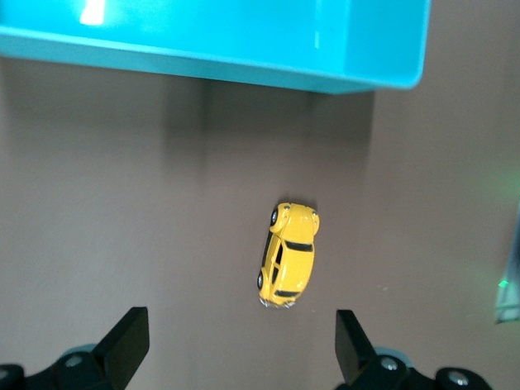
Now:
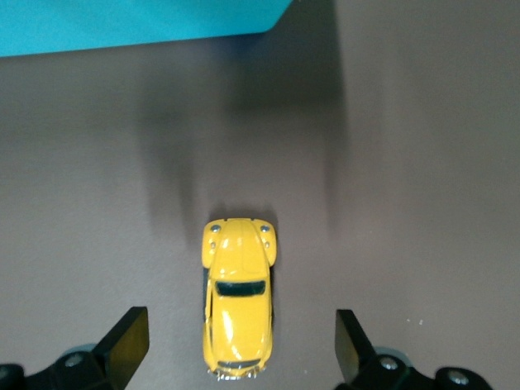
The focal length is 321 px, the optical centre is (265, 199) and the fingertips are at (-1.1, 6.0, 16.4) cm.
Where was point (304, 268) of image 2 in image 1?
[328, 242]
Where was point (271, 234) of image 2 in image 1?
[317, 217]
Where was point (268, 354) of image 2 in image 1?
[302, 291]
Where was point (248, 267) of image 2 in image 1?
[304, 234]
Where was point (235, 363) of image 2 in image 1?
[285, 293]
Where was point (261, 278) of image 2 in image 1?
[310, 242]
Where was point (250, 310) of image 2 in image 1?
[302, 260]
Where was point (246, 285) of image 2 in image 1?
[301, 245]
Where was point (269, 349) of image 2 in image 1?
[304, 287]
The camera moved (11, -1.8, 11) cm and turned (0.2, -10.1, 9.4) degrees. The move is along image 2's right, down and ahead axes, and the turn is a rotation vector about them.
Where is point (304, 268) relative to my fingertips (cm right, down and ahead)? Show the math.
In image 1: (328, 242)
Lens distortion: small
With the camera's turn undone = (328, 242) rotated by (-0.2, 10.1, -9.4) degrees = (396, 229)
Shift in x = 396 − 304 = 92 px
Pixels from centre = 396 − 265 = 131 px
Depth = (focal length × move right − pixels from centre × move ahead) ÷ shift = (321 × 11 − 131 × 11) ÷ 92 = (3531 − 1441) ÷ 92 = 2090 ÷ 92 = 22.7 cm
Right of the camera = (x − centre x) × depth ÷ focal length = (304 − 265) × 22.7 ÷ 321 = 2.8 cm
Down from the camera = (y − centre y) × depth ÷ focal length = (268 − 199) × 22.7 ÷ 321 = 4.9 cm
Offset = (right, down, depth) − fingertips = (2.8, 4.9, 22.7) − (-1.1, 6.0, 16.4) = (3.9, -1.1, 6.3) cm
Between the fingers? no
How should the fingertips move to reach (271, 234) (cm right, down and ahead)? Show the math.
In image 1: (317, 217)
Lens distortion: small
With the camera's turn undone = (317, 217) rotated by (-0.2, 10.1, -9.4) degrees = (380, 205)
Shift in x = 380 − 271 = 109 px
Pixels from centre = 380 − 265 = 115 px
Depth = (focal length × move right − pixels from centre × move ahead) ÷ shift = (321 × 11 − 115 × 11) ÷ 109 = (3531 − 1265) ÷ 109 = 2266 ÷ 109 = 20.8 cm
Right of the camera = (x − centre x) × depth ÷ focal length = (271 − 265) × 20.8 ÷ 321 = 0.4 cm
Down from the camera = (y − centre y) × depth ÷ focal length = (234 − 199) × 20.8 ÷ 321 = 2.3 cm
Offset = (right, down, depth) − fingertips = (0.4, 2.3, 20.8) − (-1.1, 6.0, 16.4) = (1.5, -3.7, 4.4) cm
Between the fingers? no
